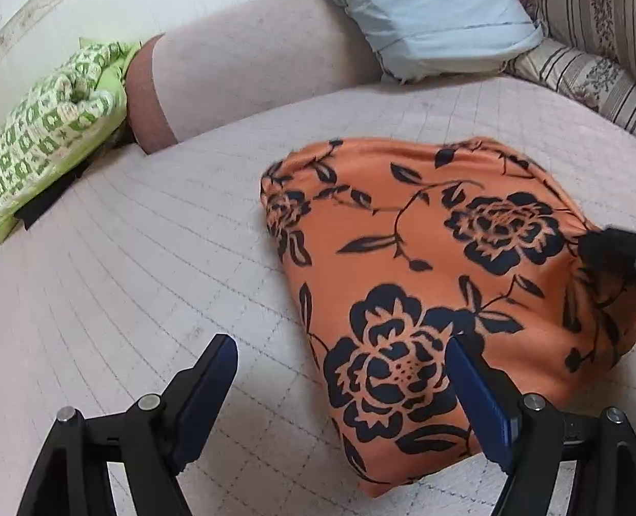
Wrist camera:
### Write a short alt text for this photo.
Robot gripper fingers reach toward an orange cushion with black flowers on a pale quilted surface, with other pillows behind it.

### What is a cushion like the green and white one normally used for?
It is normally used to support the head or back comfortably when someone sits or lies down.

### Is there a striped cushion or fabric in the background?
Yes, at the upper right.

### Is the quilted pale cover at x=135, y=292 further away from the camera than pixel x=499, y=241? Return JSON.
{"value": true}

